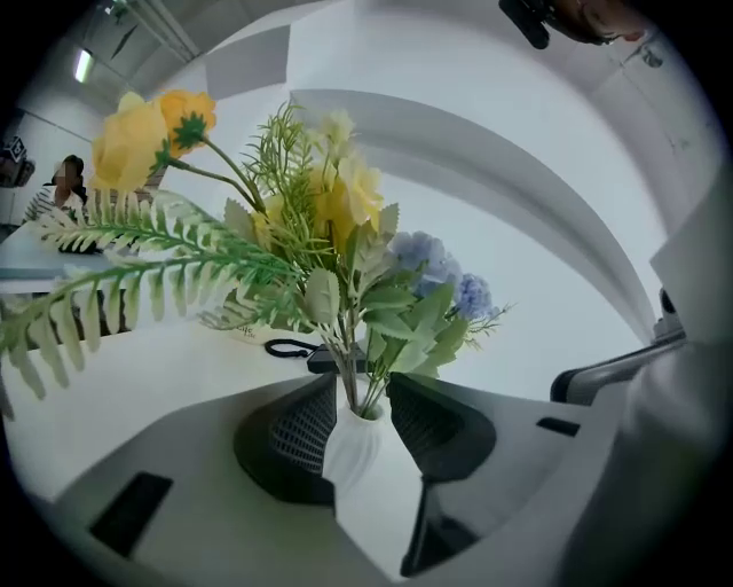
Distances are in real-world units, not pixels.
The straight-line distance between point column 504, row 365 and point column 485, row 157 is 66 cm.
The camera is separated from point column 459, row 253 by 46 cm.
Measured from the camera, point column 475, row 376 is 46 cm away.
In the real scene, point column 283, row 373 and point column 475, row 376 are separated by 54 cm, point to point.
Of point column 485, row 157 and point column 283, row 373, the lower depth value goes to point column 283, row 373.
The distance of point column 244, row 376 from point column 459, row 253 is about 60 cm.
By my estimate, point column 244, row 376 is 26 cm from the camera.
